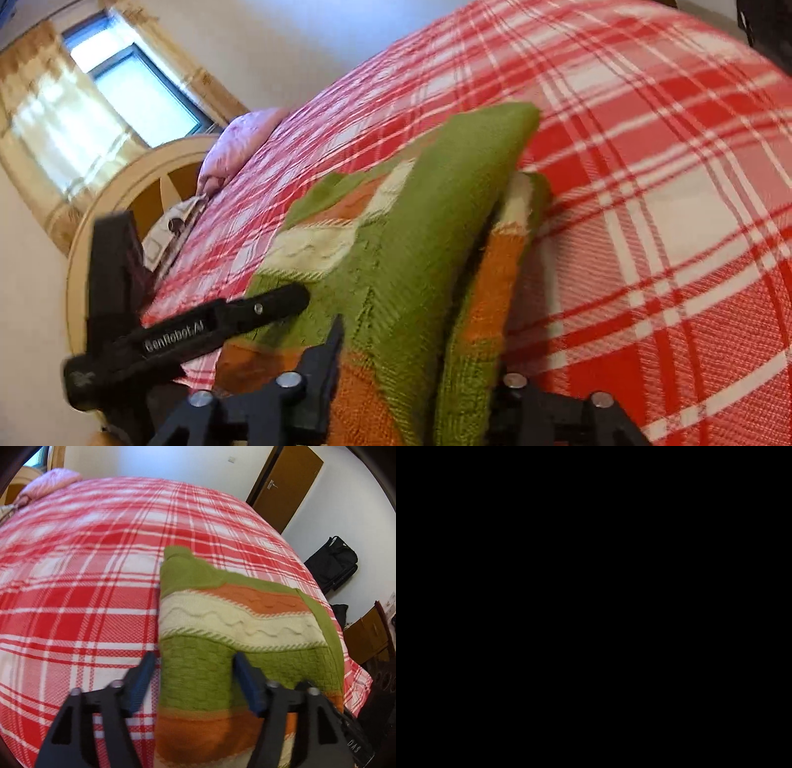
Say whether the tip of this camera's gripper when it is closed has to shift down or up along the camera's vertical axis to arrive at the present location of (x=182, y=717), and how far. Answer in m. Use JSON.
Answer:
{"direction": "down", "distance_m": 0.032}

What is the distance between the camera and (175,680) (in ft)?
0.325

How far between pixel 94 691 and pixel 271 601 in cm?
18.5

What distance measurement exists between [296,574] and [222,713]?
416 mm

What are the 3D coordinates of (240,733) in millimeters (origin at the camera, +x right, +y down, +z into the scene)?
(35, 88, 82)

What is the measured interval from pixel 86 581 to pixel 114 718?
175 mm

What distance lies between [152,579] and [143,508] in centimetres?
26.1

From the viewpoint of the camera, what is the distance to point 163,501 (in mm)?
377

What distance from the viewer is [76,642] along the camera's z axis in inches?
4.55

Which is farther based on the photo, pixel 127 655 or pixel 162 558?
pixel 162 558

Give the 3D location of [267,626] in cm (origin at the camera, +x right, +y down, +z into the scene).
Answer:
(7.5, 1.2, 14.2)

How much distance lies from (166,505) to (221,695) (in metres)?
0.475

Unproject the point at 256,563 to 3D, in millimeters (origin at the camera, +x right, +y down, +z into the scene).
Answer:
(137, -112, 294)

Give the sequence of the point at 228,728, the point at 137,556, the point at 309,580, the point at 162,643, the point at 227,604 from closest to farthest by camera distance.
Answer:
the point at 228,728
the point at 162,643
the point at 227,604
the point at 137,556
the point at 309,580

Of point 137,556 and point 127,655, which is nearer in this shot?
point 127,655

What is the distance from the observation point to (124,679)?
3.10 inches

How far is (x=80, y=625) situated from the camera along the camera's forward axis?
4.96 inches

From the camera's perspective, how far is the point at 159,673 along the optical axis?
0.131m

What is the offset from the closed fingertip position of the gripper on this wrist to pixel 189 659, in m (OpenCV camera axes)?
(-0.003, -0.003, -0.024)

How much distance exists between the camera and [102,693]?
6.4 cm

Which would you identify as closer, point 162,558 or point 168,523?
point 162,558

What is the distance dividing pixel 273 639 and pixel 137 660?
0.133 m

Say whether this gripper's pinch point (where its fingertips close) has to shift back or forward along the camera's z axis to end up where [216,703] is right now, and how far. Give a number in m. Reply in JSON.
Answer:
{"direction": "back", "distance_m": 0.036}

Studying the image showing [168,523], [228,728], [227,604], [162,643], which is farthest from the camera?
[168,523]

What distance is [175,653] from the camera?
0.358 ft

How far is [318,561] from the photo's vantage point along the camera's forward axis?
4.325 ft

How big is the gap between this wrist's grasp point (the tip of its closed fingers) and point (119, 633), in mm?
75
